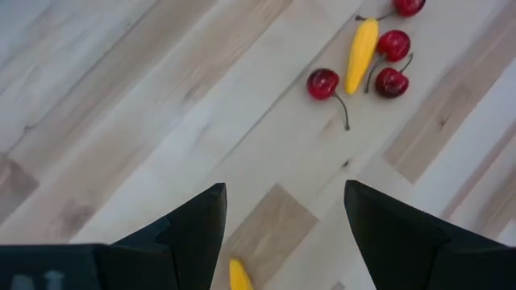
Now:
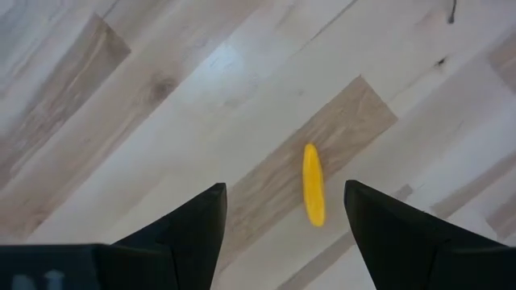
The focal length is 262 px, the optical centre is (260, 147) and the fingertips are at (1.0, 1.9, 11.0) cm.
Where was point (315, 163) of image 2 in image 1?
[242, 279]
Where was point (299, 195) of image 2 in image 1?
out of view
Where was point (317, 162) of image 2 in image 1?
[244, 277]
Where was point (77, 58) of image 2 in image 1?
out of view
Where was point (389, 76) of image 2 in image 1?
[303, 182]
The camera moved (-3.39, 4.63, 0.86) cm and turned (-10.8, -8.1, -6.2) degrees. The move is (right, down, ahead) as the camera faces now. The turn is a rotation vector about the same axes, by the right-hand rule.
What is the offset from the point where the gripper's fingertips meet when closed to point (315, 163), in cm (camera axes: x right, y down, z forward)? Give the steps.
Same point in image 1: (242, 279)
Lens distortion: small
With the camera's turn undone = (242, 279) rotated by (10.8, 8.1, 6.2) degrees = (269, 221)
Shift in y = 221 - 163 = 58 px
Pixels from centre = 221 - 147 = 74 px
Depth = (focal length * move down - pixels from centre * move ahead) / shift = (262 * 4.63 - 74 * 0.86) / 58 = (1213.06 - 63.64) / 58 = 1149.42 / 58 = 19.8 cm
Right of the camera = (x - centre x) * depth / focal length = (315 - 260) * 19.8 / 262 = 4.2 cm
Down from the camera = (y - centre y) * depth / focal length = (163 - 147) * 19.8 / 262 = 1.2 cm
From the fingertips = (right, down, depth) - fingertips = (4.2, 1.2, 19.8) - (1.0, 1.9, 11.0) = (3.2, -0.7, 8.8) cm
Between the fingers? no
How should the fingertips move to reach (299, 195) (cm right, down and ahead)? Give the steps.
Same point in image 1: out of view, so can't triangulate
Estimated depth ~ 21.0 cm
Right of the camera = (x - centre x) * depth / focal length = (299 - 260) * 21.0 / 262 = 3.1 cm
Down from the camera = (y - centre y) * depth / focal length = (195 - 147) * 21.0 / 262 = 3.8 cm
From the fingertips = (right, down, depth) - fingertips = (3.1, 3.8, 21.0) - (1.0, 1.9, 11.0) = (2.1, 1.9, 10.0) cm
Between the fingers? no
